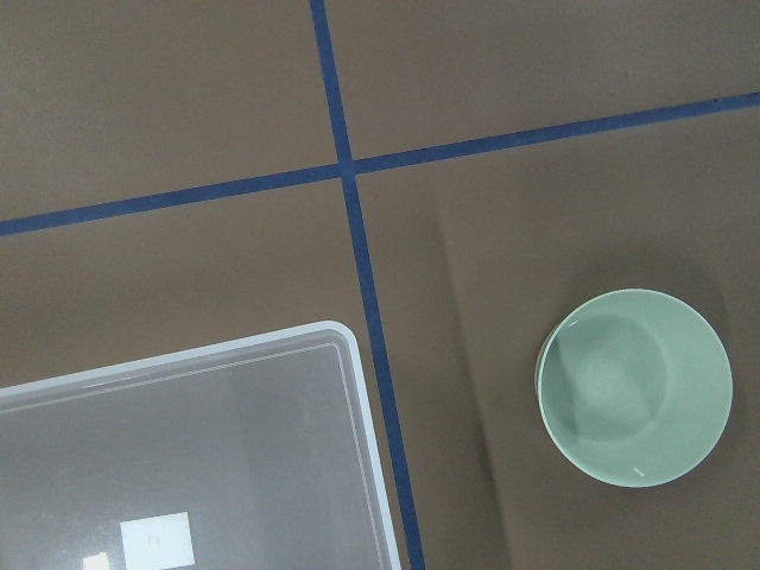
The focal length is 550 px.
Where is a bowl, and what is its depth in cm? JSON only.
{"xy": [633, 388], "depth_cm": 37.1}
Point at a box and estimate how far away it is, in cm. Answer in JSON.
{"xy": [346, 343], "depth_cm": 28.5}
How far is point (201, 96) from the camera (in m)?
0.375
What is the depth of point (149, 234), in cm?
37.0
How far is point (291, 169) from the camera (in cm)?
37.4
